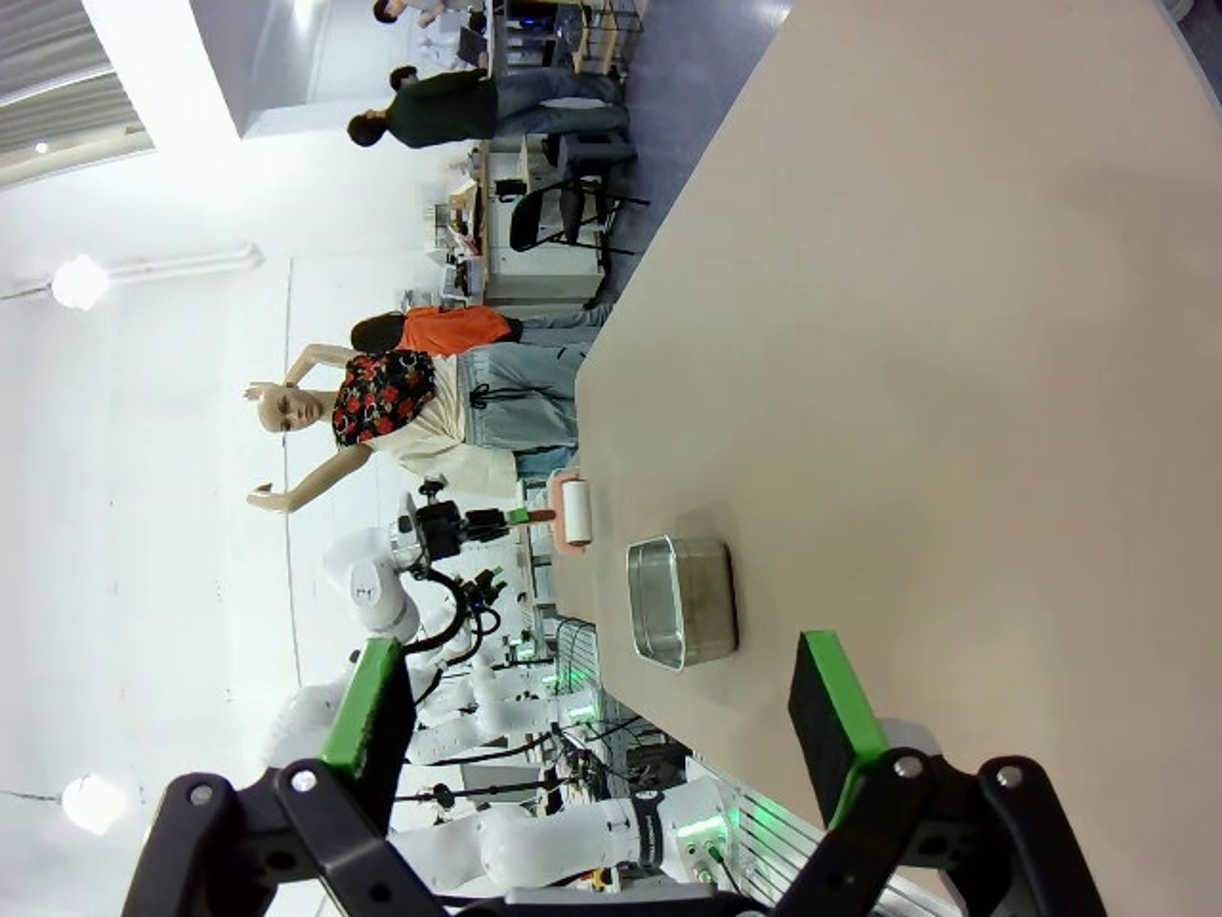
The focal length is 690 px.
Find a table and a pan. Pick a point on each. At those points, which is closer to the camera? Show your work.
Table: at (917, 287), depth ≈ 34.8 cm
Pan: at (682, 598), depth ≈ 59.3 cm
Depths: 34.8 < 59.3
Closer: table
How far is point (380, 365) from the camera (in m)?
2.023
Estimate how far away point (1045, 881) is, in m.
0.073
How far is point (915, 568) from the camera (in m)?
0.364
